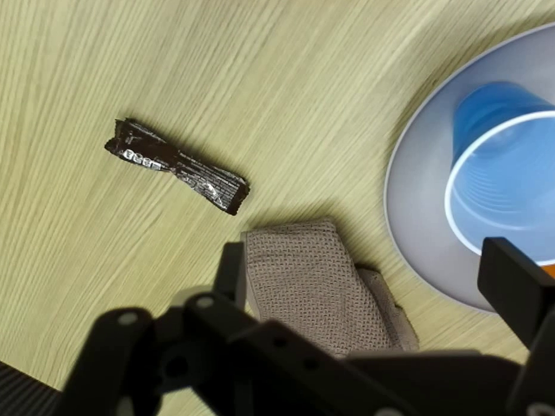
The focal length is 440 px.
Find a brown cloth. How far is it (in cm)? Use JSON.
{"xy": [331, 301], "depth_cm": 41.3}
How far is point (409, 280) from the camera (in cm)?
43.0
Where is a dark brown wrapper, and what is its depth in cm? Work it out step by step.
Location: (137, 144)
Edge pixels: (115, 132), (242, 200)
Size in the image = sqrt((242 - 115)^2 + (200 - 132)^2) = 144 px
Physical size ≈ 12.4 cm
Depth = focal length * physical size / size in the image = 440 * 12.4 / 144 = 37.9 cm
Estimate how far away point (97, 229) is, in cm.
47.0
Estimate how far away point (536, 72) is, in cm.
30.6
